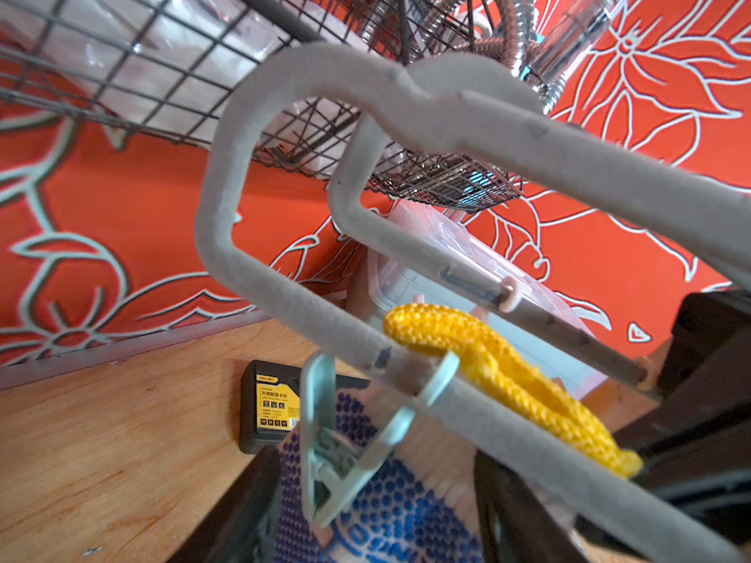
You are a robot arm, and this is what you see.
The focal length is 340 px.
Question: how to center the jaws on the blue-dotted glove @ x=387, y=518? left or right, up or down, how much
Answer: 0.3 cm right / 1.0 cm down

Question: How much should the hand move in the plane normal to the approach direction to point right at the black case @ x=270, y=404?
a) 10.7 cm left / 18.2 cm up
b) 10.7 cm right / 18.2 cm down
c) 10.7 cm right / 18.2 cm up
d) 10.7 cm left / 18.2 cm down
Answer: d

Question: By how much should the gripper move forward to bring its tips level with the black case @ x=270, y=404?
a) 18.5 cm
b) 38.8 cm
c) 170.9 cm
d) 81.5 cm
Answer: a

